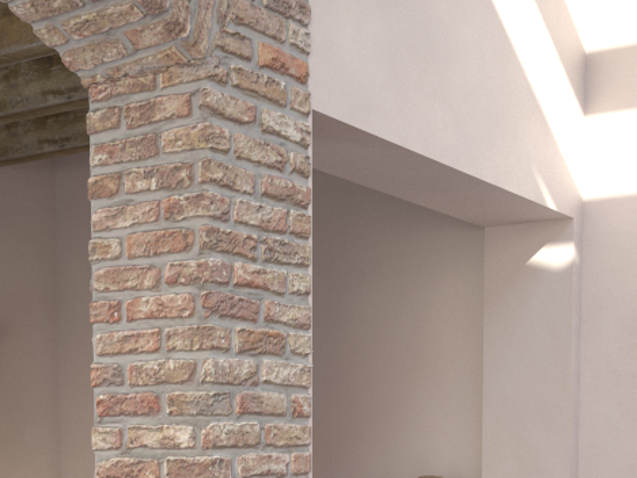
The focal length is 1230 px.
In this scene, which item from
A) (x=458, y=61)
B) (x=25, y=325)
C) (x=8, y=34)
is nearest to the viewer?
(x=458, y=61)

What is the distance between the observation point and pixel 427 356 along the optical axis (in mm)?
5309

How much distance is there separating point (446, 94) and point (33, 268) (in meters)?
3.07

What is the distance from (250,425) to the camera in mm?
3084

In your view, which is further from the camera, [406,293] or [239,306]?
[406,293]

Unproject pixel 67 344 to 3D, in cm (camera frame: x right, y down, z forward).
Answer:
(-131, 54, 652)

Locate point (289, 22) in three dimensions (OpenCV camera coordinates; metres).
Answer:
(-0.07, -0.53, 3.41)

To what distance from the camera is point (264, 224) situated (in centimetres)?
322

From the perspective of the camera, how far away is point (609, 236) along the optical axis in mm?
4934

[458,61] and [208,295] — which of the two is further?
[458,61]

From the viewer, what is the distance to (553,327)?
4.91 meters

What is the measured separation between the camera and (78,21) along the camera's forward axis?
312 cm

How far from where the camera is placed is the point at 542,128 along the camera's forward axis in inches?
186

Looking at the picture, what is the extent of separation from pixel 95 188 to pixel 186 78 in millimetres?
375

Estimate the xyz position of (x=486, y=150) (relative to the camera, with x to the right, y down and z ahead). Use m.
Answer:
(0.57, -0.28, 4.33)

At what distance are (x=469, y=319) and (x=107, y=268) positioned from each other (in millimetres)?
2335

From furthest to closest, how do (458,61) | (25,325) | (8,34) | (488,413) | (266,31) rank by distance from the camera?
(25,325) > (488,413) > (8,34) > (458,61) > (266,31)

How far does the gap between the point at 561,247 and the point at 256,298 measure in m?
2.09

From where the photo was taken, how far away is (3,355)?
6245 millimetres

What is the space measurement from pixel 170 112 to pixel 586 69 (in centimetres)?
243

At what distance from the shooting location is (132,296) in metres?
3.16

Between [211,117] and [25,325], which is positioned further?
[25,325]

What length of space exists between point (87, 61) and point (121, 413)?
2.80ft
